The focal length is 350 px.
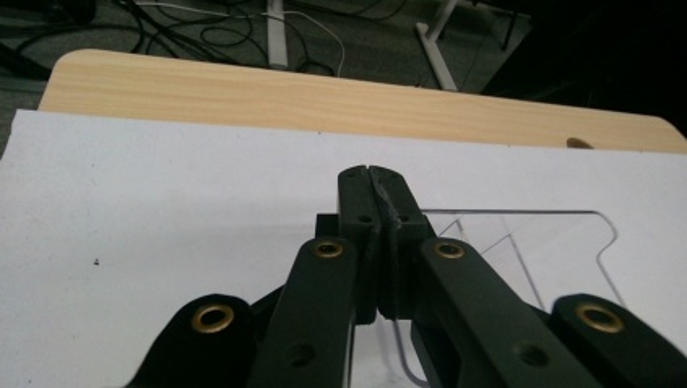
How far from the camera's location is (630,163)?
40.6cm

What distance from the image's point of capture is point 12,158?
0.209 meters

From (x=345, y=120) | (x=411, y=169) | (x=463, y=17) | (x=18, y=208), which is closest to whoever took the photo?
(x=18, y=208)

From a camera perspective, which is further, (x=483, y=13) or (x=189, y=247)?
(x=483, y=13)

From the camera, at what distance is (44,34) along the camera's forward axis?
3.586 ft

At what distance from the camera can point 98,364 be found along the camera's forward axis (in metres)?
0.167

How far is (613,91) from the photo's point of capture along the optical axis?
109.7cm

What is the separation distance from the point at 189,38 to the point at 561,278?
140.4cm

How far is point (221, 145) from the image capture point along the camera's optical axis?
0.258m

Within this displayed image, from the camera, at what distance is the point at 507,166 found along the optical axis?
1.111 ft

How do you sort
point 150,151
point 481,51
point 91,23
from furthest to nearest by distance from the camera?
point 481,51, point 91,23, point 150,151

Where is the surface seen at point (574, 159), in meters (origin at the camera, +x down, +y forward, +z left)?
(-0.037, 0.376, -0.247)

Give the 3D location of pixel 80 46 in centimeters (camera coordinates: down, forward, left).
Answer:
(-47.5, 112.2, 84.6)

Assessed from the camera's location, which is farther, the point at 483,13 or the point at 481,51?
the point at 483,13

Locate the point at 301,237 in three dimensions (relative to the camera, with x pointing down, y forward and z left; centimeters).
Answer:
(2.9, 23.5, 2.8)

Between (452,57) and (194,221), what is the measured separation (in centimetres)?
175.4

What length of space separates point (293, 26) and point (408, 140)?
1.397 meters

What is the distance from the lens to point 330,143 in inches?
11.38

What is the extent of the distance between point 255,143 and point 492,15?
7.763 feet

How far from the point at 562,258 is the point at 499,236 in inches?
2.34

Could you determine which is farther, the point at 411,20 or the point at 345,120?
the point at 411,20

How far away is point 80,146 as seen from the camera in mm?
226

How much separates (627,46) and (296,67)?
3.525 ft
